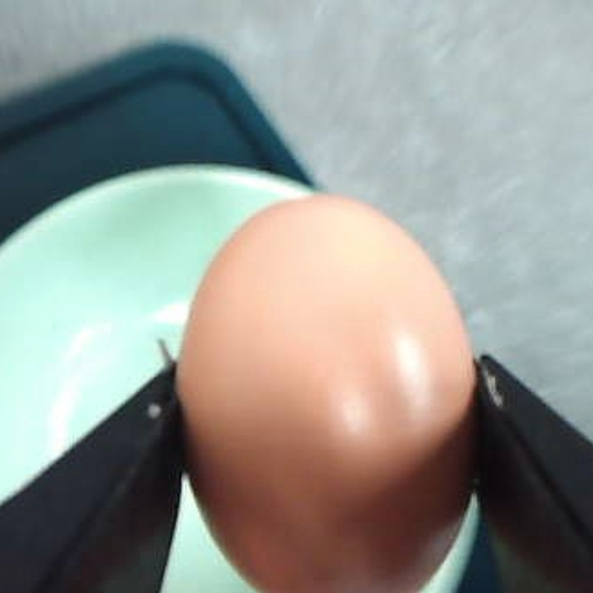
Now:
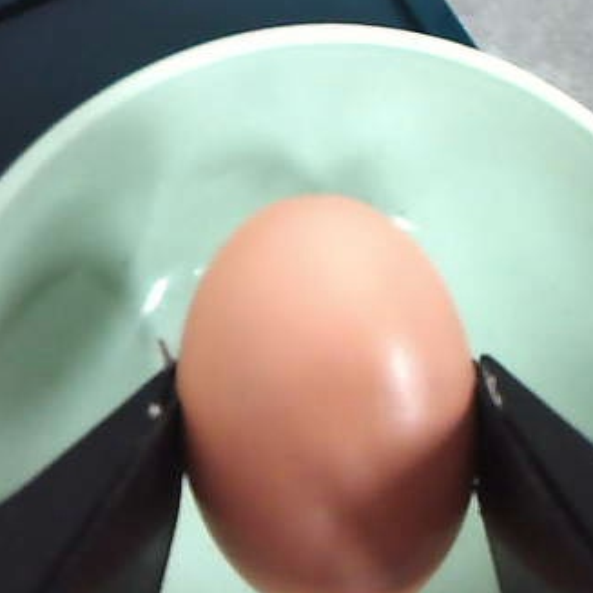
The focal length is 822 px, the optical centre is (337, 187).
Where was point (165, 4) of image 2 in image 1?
[84, 146]
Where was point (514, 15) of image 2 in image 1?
[336, 149]
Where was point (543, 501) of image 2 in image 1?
on the gripper
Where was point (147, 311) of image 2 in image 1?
[69, 362]
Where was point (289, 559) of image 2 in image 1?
moved
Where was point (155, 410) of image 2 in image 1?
on the gripper
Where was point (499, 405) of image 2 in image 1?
on the gripper
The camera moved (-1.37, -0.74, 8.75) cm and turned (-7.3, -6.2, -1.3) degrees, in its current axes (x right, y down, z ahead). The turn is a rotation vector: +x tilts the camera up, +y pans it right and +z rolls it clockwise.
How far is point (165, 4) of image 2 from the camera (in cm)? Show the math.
Same point in image 1: (84, 146)
Lens distortion: small
Without the rotation = (84, 146) rotated by (7.3, 6.2, 1.3) degrees = (178, 38)
Disparity in y = 38 - 4 = 34 px
Pixels from centre = 38 - 187 = -149 px
Depth = (focal length * move down - pixels from centre * move ahead) / disparity = (822 * (-0.74) - (-149) * 8.75) / 34 = (-608.28 - (-1303.75)) / 34 = 695.47 / 34 = 20.5 cm
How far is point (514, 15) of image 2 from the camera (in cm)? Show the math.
Same point in image 1: (336, 149)
Lens distortion: small
Without the rotation = (336, 149) rotated by (7.3, 6.2, 1.3) degrees = (428, 43)
Disparity in x = 428 - 514 = -86 px
Pixels from centre = 428 - 337 = 91 px
Depth = (focal length * move right - pixels from centre * move ahead) / disparity = (822 * (-1.37) - 91 * 8.75) / (-86) = (-1126.14 - 796.25) / (-86) = -1922.39 / (-86) = 22.4 cm
